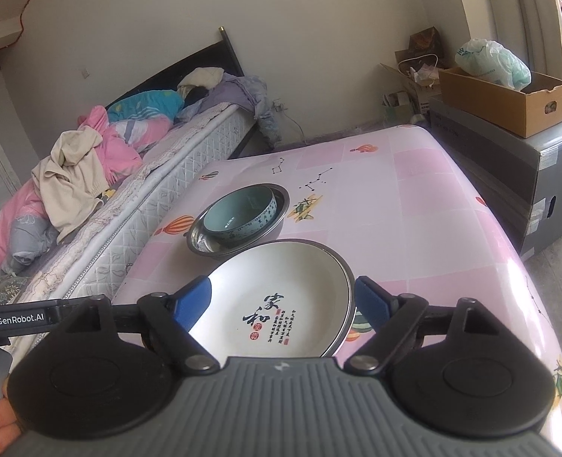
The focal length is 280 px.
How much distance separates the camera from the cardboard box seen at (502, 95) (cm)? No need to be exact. It's 49 centimeters away.
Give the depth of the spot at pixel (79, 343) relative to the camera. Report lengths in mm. I'd say 53 millimeters.
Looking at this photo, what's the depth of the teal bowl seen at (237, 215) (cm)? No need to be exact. Maybe 45 centimeters.
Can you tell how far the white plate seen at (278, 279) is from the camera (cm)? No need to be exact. Close to 33 centimeters.
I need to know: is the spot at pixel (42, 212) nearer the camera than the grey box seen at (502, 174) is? No
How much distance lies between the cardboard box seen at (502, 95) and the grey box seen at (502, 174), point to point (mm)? Around 229 millimeters.
